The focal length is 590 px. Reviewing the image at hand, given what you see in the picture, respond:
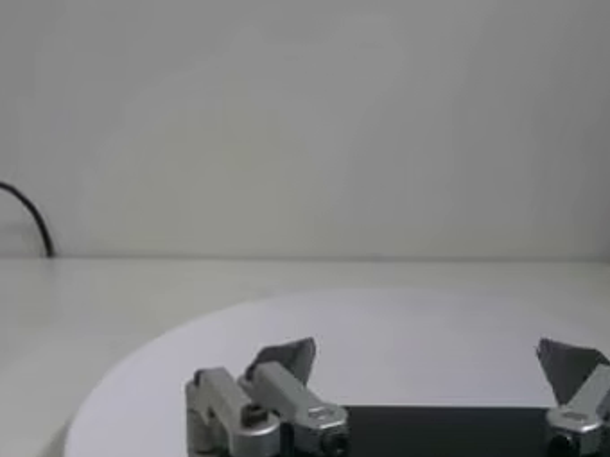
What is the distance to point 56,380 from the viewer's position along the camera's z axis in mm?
421

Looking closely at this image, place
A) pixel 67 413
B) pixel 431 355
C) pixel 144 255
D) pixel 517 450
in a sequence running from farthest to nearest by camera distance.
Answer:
pixel 144 255, pixel 431 355, pixel 67 413, pixel 517 450

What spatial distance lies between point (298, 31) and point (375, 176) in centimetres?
17.4

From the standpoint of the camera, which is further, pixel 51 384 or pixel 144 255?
pixel 144 255

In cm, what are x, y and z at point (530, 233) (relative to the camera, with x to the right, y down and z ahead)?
(26.1, 0.7, 65.1)

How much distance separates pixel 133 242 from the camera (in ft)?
2.273

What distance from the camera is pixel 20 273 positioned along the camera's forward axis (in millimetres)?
651

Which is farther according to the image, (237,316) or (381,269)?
(381,269)

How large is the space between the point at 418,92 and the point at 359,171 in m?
0.108

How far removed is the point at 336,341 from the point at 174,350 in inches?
4.59

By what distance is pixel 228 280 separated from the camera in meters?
0.612

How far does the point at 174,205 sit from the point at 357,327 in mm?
299

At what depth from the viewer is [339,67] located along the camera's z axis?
62.3cm

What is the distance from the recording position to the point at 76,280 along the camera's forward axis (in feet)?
2.050

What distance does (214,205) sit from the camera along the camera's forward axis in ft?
2.210

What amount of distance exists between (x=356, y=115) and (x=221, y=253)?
0.216 meters

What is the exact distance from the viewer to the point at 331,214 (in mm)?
664

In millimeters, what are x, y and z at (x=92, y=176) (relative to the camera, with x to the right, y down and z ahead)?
(-226, -57, 679)

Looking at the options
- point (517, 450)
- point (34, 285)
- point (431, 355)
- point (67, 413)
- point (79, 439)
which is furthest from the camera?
point (34, 285)

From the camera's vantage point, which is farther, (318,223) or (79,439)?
(318,223)

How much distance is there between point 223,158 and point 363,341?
0.977 feet

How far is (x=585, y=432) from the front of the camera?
134 millimetres

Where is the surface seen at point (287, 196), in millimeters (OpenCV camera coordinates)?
(-16, -36, 663)
